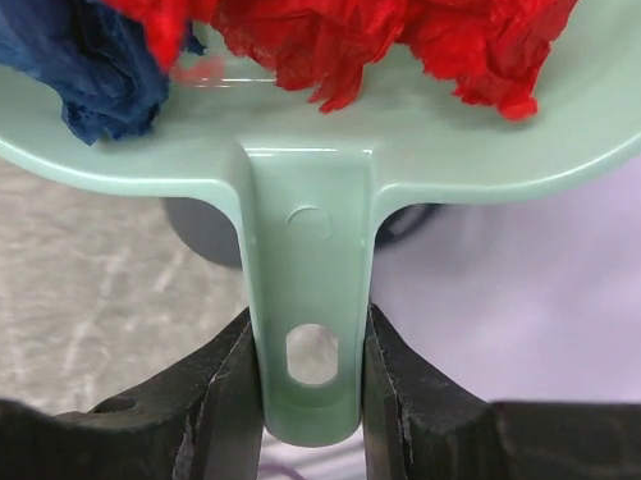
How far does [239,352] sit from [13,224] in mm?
417

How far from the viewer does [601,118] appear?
9.1cm

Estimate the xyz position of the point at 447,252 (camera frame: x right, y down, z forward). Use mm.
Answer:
(113, 12, 448)

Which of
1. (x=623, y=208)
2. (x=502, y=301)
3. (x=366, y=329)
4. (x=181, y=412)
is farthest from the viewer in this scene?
(x=502, y=301)

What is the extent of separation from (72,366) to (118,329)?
0.157ft

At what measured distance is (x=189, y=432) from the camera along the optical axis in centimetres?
6.7

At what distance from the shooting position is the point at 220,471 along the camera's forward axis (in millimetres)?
82

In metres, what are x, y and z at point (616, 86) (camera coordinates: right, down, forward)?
(0.056, -0.029, 0.094)

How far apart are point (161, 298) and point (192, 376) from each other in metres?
0.402

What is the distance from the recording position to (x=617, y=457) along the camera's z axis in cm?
3.1

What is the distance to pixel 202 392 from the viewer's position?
81 millimetres

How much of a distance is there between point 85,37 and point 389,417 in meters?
0.075

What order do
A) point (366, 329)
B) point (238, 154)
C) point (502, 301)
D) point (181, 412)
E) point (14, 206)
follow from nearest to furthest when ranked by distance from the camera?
point (181, 412)
point (238, 154)
point (366, 329)
point (502, 301)
point (14, 206)

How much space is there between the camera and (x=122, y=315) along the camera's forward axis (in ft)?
1.497

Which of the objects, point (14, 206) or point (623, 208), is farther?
point (14, 206)

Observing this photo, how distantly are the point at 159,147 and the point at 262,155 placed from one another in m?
0.020

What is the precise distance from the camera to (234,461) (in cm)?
9.4

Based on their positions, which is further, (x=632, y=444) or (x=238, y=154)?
(x=238, y=154)

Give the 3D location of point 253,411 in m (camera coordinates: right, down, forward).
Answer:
(-0.015, 0.040, 0.116)

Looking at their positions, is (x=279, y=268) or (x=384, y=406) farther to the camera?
(x=279, y=268)

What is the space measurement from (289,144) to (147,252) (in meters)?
0.408

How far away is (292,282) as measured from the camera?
4.21 inches

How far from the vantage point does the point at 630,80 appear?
0.093 metres
